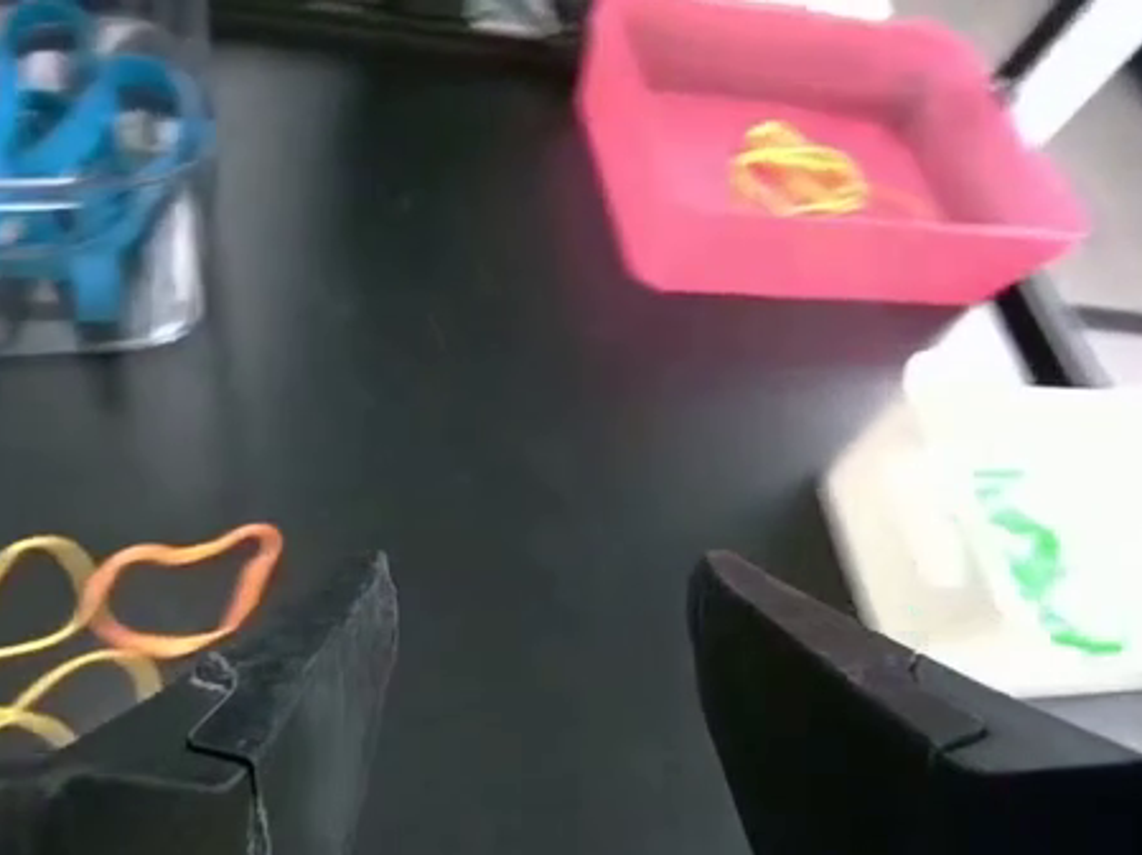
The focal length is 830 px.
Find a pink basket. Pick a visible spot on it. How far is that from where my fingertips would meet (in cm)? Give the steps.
Where the fingertips would meet: at (557, 594), depth ≈ 10.9 cm
Pink basket: at (703, 67), depth ≈ 52.4 cm
Ahead = object depth − fingertip depth = 52.4 − 10.9 = 41.5 cm
Right of the fingertips ≈ 13.4 cm
Down from the fingertips ≈ -26.5 cm
Straight-line distance = √(ahead² + right² + down²) = √(41.5² + 13.4² + (-26.5)²) = 51.0 cm
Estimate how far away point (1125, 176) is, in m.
2.300
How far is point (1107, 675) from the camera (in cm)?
32.3
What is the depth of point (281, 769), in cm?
6.1
